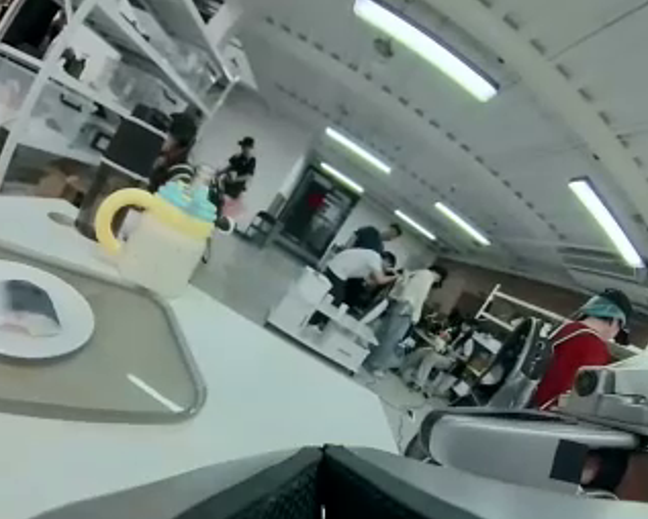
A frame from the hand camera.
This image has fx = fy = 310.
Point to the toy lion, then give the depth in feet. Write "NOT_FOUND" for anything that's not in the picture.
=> NOT_FOUND
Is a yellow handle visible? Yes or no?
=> yes
